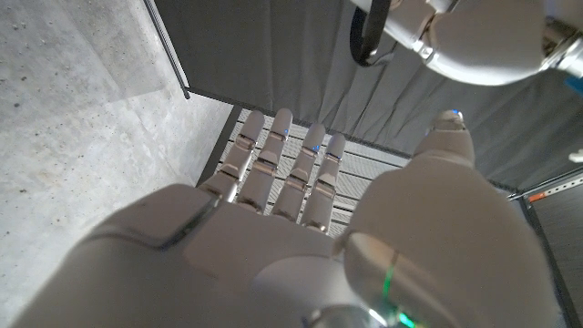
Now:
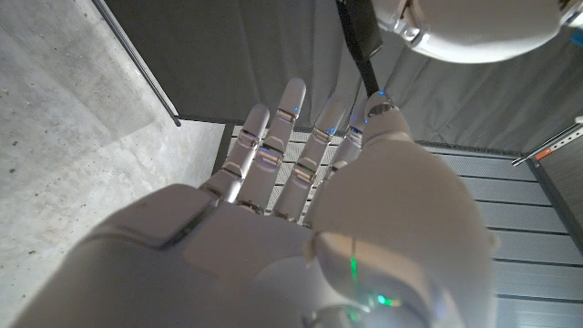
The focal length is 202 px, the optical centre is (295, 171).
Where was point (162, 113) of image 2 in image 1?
[173, 82]
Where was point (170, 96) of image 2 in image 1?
[184, 67]
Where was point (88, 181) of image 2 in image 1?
[90, 133]
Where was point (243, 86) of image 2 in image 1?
[259, 70]
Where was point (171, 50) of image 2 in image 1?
[193, 20]
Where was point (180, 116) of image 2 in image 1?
[191, 88]
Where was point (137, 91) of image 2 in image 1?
[152, 55]
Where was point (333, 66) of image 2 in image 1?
[351, 68]
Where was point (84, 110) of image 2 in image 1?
[97, 61]
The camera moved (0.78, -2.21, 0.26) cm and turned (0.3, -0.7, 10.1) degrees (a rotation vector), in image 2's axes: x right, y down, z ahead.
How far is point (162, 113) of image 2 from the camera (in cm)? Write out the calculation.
In image 1: (173, 82)
Lens distortion: small, but non-square pixels can throw off triangulation
Depth ≈ 92.0 cm
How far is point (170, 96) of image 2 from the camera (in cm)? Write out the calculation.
In image 1: (184, 67)
Lens distortion: small, but non-square pixels can throw off triangulation
Depth ≈ 81.5 cm
